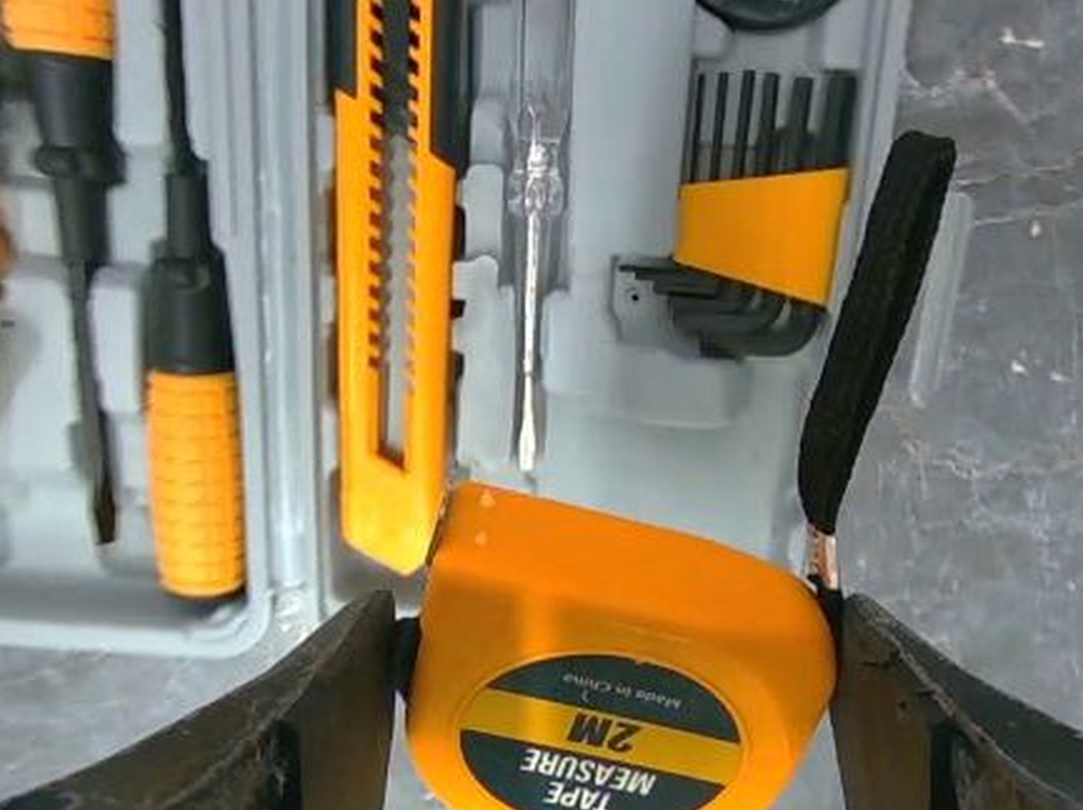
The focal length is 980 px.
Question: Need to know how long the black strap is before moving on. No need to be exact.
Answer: 2 in

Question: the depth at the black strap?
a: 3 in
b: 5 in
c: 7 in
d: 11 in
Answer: b: 5 in

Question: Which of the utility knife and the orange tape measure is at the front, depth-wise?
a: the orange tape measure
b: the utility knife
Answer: a: the orange tape measure

